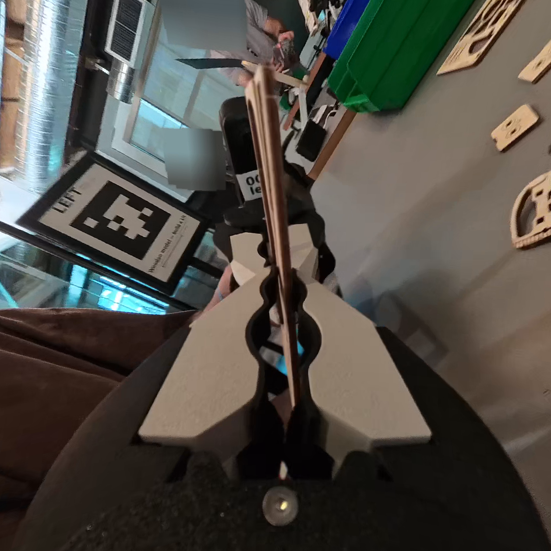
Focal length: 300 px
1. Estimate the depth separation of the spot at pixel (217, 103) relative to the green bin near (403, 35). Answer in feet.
14.4
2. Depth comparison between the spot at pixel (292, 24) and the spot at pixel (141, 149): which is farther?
spot at pixel (141, 149)
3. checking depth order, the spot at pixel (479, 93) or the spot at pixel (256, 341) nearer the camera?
spot at pixel (256, 341)
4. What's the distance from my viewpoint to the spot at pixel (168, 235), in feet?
2.4
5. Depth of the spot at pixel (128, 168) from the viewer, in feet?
17.1
